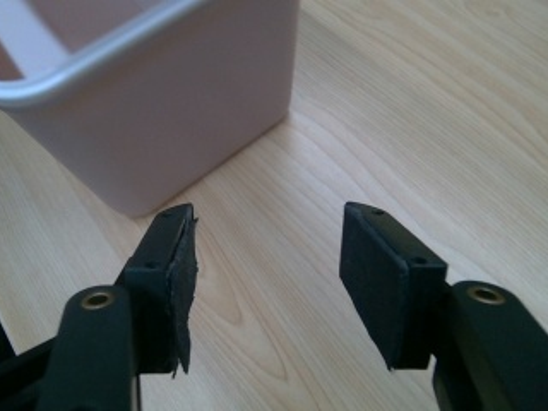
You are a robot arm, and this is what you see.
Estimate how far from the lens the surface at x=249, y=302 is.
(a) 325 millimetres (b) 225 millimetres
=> b
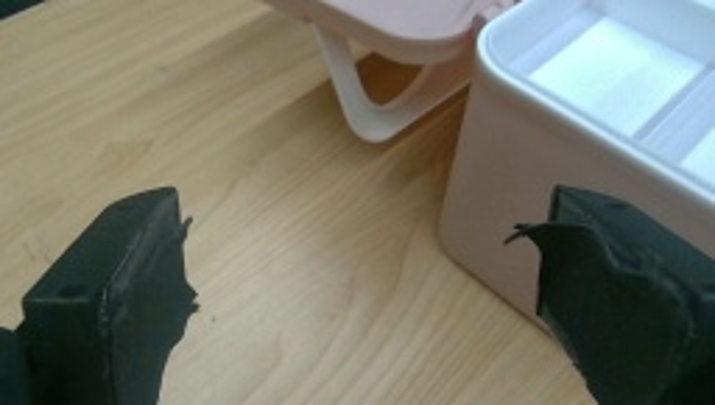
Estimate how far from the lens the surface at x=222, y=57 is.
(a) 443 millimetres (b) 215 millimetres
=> a
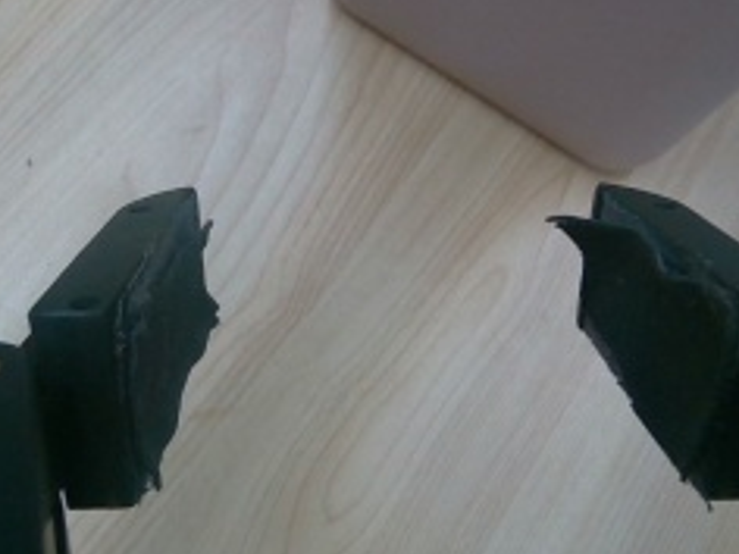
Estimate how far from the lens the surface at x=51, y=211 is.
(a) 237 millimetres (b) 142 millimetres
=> a
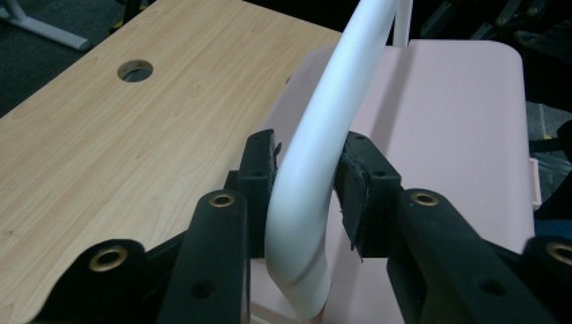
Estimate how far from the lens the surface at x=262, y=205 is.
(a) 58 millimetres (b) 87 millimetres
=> b
